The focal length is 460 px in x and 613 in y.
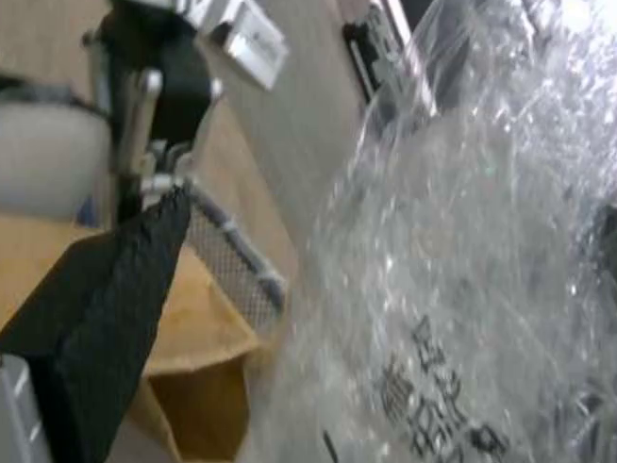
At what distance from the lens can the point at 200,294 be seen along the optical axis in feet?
0.798

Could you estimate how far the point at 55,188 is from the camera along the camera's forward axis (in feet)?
0.657

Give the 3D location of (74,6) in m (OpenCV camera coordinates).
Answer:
(-0.355, -0.258, 0.713)

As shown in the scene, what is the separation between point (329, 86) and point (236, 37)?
188.7 centimetres

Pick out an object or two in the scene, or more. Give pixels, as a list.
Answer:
- clear plastic wad (455,320)

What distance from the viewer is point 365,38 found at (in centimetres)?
286.8

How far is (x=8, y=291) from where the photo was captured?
0.165 metres

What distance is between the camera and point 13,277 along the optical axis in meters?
0.169

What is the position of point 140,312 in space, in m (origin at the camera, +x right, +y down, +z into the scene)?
(-0.035, 0.013, 0.099)

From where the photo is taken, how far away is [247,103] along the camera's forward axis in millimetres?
1196

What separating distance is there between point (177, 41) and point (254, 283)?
0.118 metres

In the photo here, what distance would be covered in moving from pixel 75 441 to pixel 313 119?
166.3 cm

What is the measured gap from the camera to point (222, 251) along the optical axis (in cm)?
28.8

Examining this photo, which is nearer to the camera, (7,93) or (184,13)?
(7,93)

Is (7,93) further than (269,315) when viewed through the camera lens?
No

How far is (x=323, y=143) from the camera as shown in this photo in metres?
1.703

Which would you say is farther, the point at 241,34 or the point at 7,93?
the point at 241,34

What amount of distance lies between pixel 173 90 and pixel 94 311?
0.149 metres
